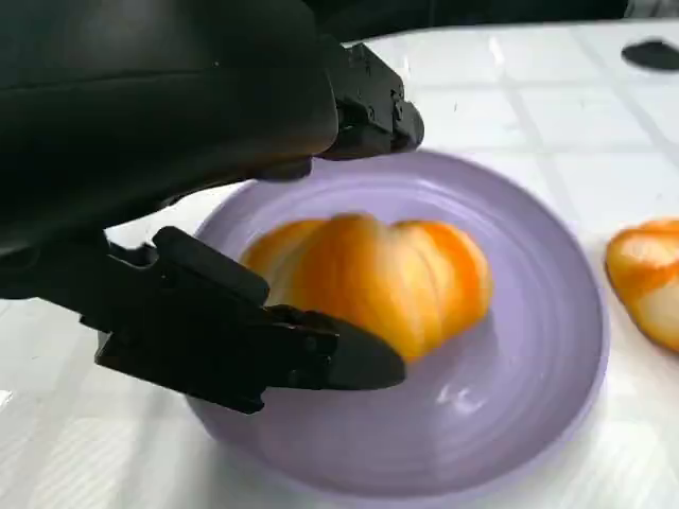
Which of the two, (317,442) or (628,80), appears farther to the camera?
(628,80)

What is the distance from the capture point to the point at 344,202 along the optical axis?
0.837 feet

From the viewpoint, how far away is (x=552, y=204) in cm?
25.8

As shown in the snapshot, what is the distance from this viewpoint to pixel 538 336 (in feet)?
0.622

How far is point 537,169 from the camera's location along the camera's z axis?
280 millimetres

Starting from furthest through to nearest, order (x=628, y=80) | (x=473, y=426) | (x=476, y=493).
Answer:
(x=628, y=80)
(x=473, y=426)
(x=476, y=493)

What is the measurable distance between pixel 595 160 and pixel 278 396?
10.13 inches

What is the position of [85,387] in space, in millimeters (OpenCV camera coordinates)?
(-121, 62, 193)

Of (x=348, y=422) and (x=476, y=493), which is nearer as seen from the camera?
(x=476, y=493)

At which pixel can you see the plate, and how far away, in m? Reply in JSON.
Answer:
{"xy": [530, 424], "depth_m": 0.159}

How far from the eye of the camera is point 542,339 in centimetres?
18.8

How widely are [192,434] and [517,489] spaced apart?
132 mm

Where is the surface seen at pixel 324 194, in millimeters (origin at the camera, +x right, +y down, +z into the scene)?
(-13, -38, 258)

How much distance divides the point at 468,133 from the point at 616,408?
209 millimetres

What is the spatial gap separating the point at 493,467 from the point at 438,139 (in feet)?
0.746

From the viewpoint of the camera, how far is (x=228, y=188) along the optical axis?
0.927ft

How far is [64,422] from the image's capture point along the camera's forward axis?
0.183m

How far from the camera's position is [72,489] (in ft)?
0.543
